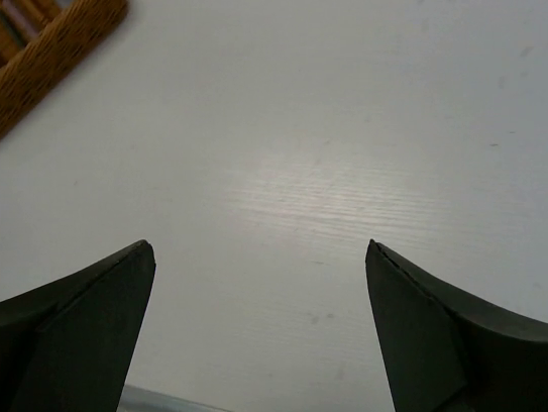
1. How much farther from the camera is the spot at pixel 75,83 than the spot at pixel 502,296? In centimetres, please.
14.0 cm
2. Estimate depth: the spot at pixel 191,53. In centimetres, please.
47.9 cm
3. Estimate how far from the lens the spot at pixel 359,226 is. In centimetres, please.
39.7 cm
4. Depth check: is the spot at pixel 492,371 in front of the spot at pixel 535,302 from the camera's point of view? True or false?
true
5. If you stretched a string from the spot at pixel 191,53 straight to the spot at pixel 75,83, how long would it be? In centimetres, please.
15.7 cm
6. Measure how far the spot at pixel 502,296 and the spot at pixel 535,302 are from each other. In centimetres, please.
2.8 cm
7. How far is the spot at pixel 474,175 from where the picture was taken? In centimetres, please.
38.8 cm
